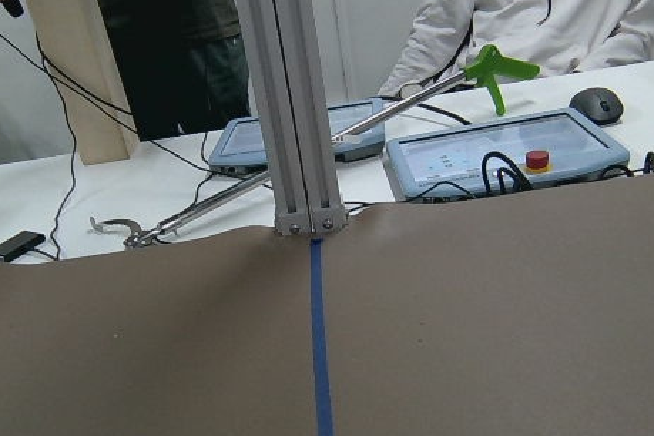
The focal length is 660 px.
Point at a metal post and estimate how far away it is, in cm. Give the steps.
Location: (285, 99)
Opposite edges: (253, 85), (321, 74)
Apparent size = √((321 − 253)² + (85 − 74)²) = 69 px
Actual size ≈ 5.9 cm
Depth = focal length × actual size ÷ apparent size = 660 × 5.9 ÷ 69 = 56.4 cm
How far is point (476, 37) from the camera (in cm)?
171.7
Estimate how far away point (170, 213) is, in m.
1.016
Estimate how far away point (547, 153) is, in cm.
84.8
